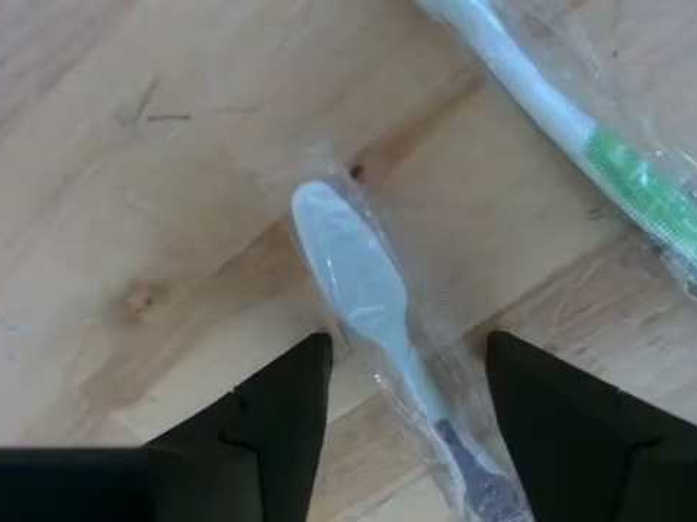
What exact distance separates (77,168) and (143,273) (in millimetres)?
24

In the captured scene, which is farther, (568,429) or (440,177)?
(440,177)

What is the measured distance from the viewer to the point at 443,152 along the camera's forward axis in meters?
0.090

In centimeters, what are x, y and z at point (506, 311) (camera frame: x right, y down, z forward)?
(3.4, 1.1, 10.2)

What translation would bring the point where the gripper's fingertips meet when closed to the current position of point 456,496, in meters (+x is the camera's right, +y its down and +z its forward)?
(0.015, 0.040, 0.010)

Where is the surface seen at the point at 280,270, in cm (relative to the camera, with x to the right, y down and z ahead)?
(-1.4, 0.2, 10.0)

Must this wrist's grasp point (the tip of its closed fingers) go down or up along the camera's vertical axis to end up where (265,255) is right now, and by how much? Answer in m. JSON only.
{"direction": "up", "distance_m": 0.021}

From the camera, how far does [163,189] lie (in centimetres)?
9.4

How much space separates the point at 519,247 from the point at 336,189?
0.130ft

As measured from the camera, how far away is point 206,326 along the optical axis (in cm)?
10.5

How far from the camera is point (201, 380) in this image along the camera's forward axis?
0.111m

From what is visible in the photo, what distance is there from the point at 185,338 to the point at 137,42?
0.061m

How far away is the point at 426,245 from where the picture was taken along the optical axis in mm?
97

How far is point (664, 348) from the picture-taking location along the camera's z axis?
10.4 centimetres

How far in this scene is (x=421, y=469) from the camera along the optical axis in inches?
4.72

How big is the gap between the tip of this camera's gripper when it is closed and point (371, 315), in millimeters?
15

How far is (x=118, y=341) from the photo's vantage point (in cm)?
10.8

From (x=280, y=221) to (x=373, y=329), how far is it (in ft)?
0.100

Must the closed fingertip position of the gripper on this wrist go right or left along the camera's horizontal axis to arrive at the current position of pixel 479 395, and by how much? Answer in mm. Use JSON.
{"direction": "right", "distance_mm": 18}

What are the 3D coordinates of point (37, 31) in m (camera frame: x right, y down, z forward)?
(-0.055, -0.041, 0.084)

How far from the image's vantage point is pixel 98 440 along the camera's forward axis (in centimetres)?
11.9

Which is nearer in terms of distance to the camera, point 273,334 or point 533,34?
point 533,34

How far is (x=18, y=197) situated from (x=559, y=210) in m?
0.109

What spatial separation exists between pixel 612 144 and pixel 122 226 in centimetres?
9.7
